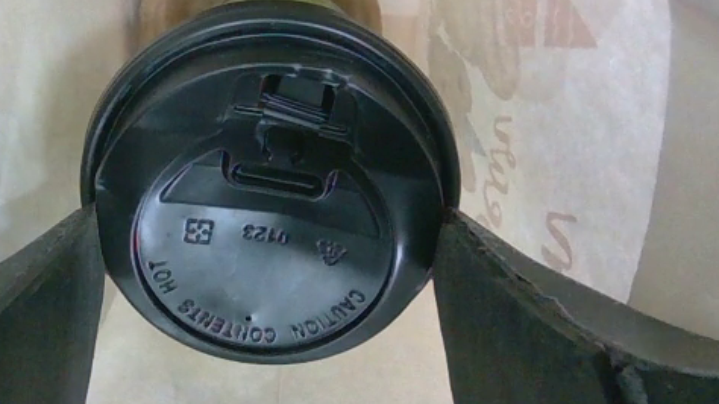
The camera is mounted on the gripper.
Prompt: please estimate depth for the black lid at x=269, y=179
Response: 13.8 cm

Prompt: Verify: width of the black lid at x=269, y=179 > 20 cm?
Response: no

